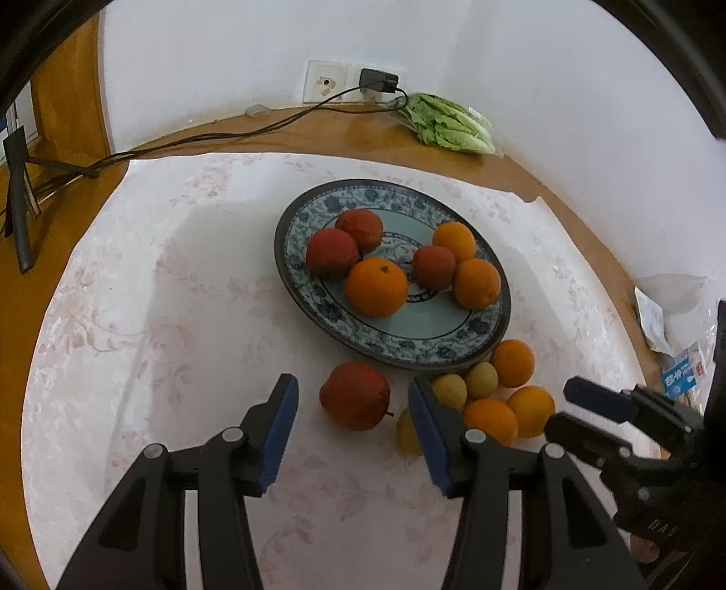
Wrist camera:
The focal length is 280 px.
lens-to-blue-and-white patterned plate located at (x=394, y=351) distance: 15.1 centimeters
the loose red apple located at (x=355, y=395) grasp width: 3.0 centimeters
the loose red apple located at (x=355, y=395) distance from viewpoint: 11.6 centimeters
